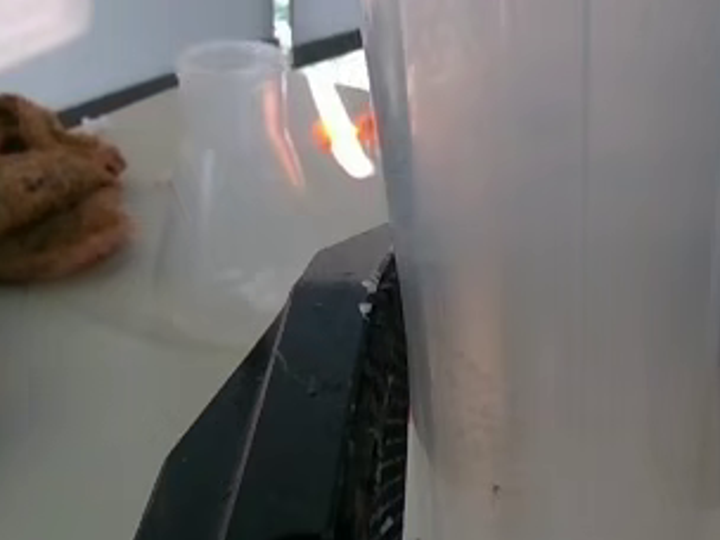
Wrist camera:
Input: Of pixel [15, 60] and pixel [472, 344], which has the smaller depth?
Output: Pixel [472, 344].
Input: From this vantage point, how far off is pixel [612, 455]? A rough figure will do.
Output: Approximately 86 mm.
Input: How far back from the lens is pixel [200, 266]? A rough figure will do.
Output: Approximately 442 mm.
Input: What's the depth of pixel [34, 271] in this frame? A rough figure will do.
Output: Approximately 494 mm.
Input: Distance from pixel [690, 17] to pixel [34, 271]? A rough figure will do.
Output: Approximately 468 mm.
Input: How far into the scene is pixel [330, 451], counting from the camera? A rough figure will do.
Output: Approximately 64 mm.
